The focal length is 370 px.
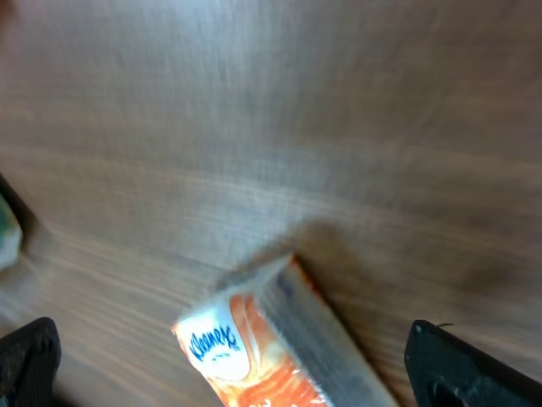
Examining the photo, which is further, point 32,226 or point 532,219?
point 32,226

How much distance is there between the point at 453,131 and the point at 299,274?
0.059 meters

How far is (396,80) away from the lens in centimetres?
8.5

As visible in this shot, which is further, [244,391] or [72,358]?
[72,358]

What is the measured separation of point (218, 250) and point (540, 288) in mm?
93

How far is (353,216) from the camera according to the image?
10.5cm

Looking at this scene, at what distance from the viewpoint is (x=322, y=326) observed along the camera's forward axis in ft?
0.384

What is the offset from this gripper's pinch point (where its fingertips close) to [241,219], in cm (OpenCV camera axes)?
(0.0, -2.9, 3.0)

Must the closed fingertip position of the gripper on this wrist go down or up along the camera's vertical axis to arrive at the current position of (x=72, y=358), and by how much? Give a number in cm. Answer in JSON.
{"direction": "down", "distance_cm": 8.5}

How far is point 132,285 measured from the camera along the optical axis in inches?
6.98

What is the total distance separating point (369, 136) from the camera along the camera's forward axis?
0.093m

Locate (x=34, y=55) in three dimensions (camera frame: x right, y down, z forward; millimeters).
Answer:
(-96, -60, 139)

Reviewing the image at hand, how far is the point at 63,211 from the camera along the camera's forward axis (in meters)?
0.180

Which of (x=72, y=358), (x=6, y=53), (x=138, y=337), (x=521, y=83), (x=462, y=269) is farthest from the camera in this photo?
(x=72, y=358)

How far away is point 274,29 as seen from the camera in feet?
0.303

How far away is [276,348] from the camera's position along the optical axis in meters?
0.110

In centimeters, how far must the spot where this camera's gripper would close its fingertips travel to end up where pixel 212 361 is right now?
3.3

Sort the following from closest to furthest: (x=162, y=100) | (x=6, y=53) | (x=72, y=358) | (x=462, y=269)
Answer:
(x=462, y=269)
(x=162, y=100)
(x=6, y=53)
(x=72, y=358)

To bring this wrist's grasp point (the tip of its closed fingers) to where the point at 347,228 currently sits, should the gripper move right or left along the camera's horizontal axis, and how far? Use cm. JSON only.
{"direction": "right", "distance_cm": 3.2}

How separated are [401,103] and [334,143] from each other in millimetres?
19

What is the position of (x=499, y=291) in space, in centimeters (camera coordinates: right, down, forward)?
(5.6, 2.1, 9.5)

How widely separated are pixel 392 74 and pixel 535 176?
0.120 feet

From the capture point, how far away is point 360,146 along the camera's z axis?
0.096 metres

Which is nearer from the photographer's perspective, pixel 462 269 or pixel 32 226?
pixel 462 269

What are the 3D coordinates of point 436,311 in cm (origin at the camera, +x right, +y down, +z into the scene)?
(4.5, 3.0, 10.6)

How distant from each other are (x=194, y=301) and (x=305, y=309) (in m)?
0.061

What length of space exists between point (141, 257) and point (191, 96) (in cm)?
8.4
